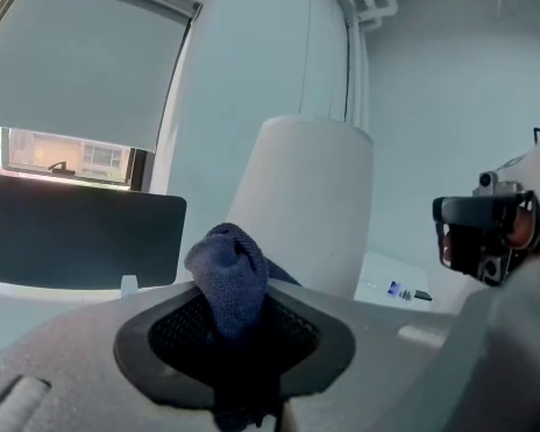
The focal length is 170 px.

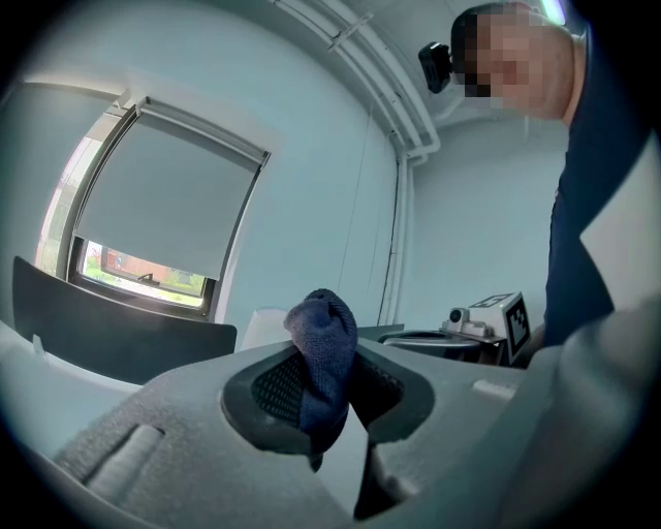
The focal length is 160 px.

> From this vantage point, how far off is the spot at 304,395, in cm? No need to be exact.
9 cm
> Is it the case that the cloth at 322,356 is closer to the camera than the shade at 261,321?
yes
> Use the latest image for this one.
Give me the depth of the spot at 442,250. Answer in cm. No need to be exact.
116 cm
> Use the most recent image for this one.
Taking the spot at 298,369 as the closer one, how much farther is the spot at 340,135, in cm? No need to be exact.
74 cm
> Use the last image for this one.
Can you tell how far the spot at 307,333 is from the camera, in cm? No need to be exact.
9 cm
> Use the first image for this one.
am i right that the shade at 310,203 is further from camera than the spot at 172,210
no
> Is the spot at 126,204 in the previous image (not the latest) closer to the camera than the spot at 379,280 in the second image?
yes
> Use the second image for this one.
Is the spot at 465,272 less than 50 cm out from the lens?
no
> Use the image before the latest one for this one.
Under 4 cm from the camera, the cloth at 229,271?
no
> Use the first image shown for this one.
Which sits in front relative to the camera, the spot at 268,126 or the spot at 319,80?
the spot at 268,126
